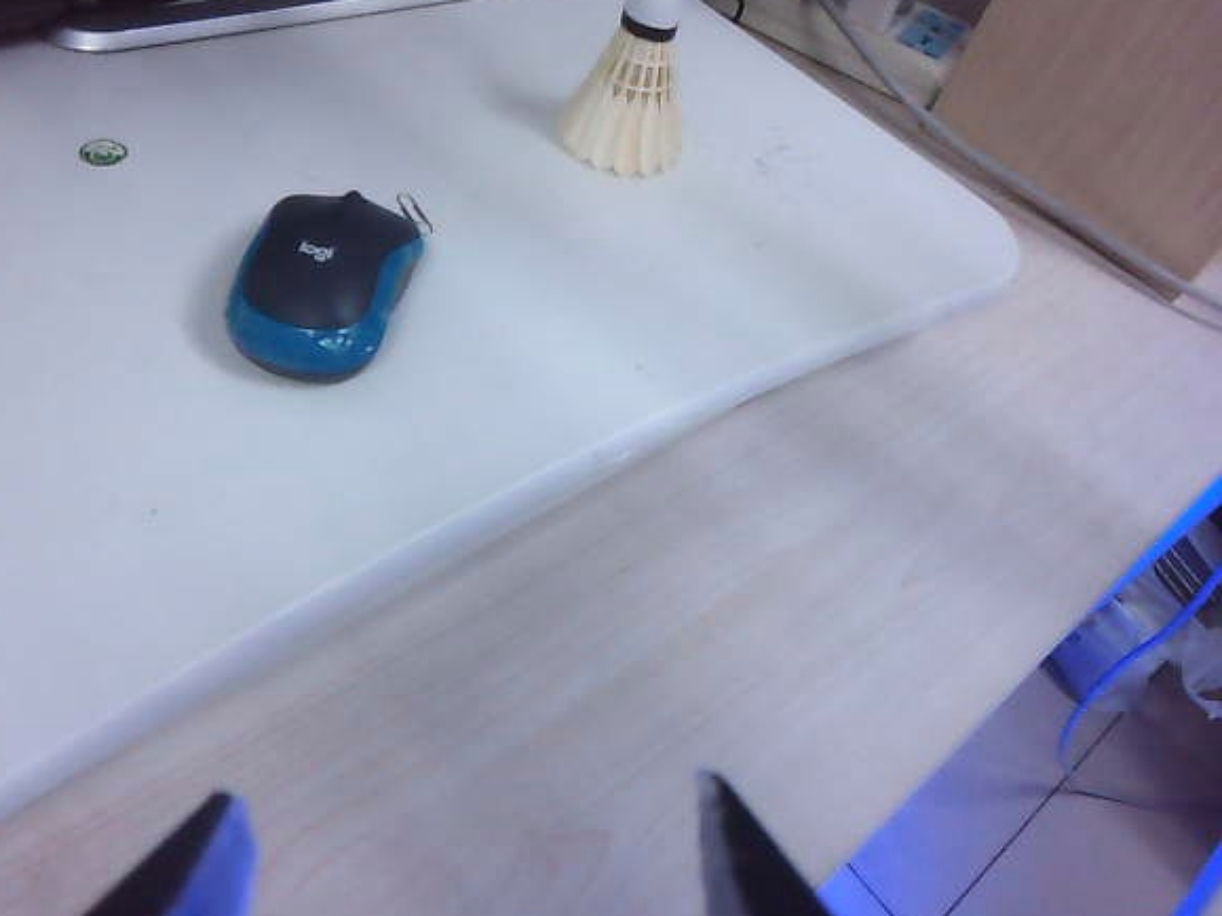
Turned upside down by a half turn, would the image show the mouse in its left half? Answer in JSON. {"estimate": "no"}
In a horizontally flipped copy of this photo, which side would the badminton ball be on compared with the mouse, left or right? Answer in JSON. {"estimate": "left"}
